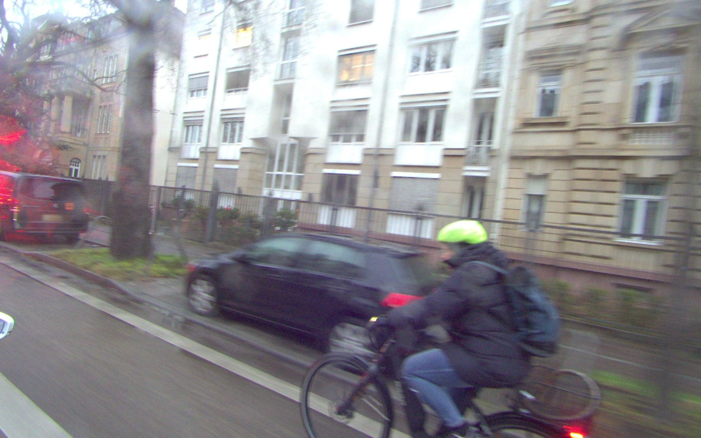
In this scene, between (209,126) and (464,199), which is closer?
(464,199)

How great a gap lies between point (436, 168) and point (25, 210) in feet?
44.0

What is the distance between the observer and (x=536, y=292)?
6.00 ft

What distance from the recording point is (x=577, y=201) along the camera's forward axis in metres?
12.1

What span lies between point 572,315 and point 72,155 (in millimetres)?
36364

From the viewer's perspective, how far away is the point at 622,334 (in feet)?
21.8

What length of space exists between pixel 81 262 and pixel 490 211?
12.5 m

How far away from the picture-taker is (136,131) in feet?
25.0

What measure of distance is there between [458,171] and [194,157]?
1711 cm

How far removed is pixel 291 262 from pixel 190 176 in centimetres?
2140

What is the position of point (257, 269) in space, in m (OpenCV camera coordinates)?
(-1.26, 0.52, 4.80)

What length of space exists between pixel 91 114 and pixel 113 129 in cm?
418

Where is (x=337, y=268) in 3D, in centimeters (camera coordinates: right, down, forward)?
(-24, 62, 593)

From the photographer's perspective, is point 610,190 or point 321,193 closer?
point 610,190

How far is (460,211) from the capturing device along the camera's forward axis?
1437cm

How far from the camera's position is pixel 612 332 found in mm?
6714

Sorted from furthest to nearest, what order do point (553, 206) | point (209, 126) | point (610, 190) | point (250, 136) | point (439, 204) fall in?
point (209, 126)
point (250, 136)
point (439, 204)
point (553, 206)
point (610, 190)

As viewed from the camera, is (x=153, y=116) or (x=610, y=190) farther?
(x=610, y=190)

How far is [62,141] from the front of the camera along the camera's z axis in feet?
96.0

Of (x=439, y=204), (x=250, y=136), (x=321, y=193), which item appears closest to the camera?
(x=439, y=204)

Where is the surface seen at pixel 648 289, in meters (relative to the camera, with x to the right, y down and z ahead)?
(9.11, 1.80, 11.07)

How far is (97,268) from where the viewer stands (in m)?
6.99

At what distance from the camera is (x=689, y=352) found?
3.10 m
